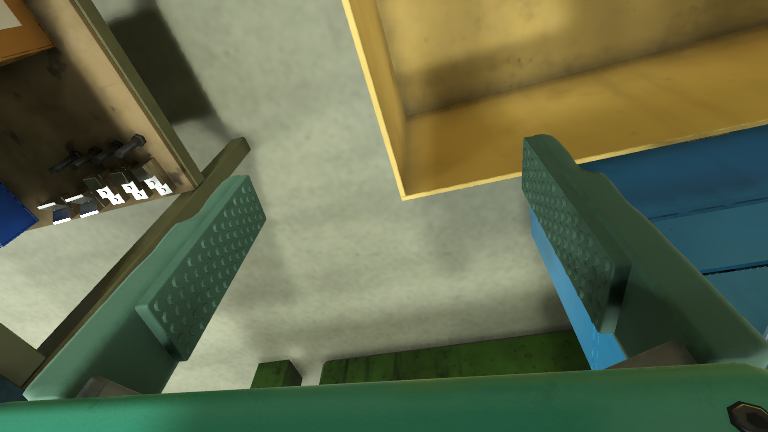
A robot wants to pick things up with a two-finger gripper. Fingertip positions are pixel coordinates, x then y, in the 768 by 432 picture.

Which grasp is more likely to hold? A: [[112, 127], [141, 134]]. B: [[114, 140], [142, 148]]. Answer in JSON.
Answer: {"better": "B", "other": "misses"}

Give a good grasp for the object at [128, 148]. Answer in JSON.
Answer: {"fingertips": [[114, 136], [144, 157]]}

